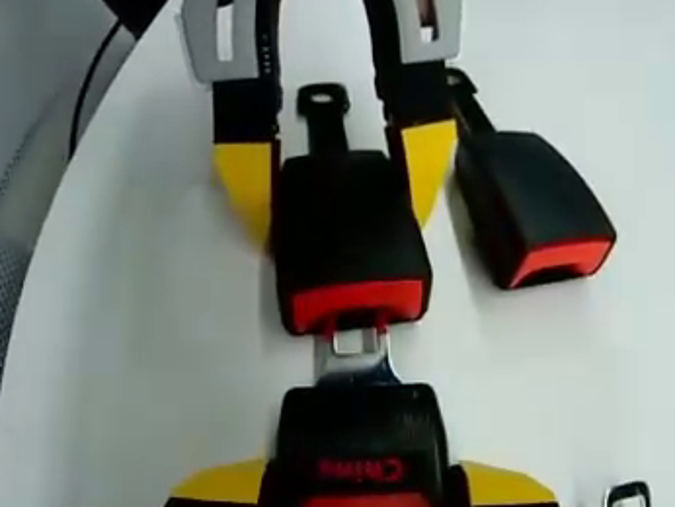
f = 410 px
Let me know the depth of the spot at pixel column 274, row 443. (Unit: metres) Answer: Approximately 0.132 metres.
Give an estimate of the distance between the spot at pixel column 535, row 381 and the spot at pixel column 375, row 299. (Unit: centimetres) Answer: About 7.1 centimetres apart.
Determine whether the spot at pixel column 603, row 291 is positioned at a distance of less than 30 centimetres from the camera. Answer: yes
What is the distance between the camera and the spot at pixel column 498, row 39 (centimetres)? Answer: 28.9 centimetres, roughly.
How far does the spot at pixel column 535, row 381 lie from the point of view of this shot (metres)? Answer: 0.140 metres, roughly.
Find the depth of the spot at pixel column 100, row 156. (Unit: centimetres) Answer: 21.7 centimetres from the camera.
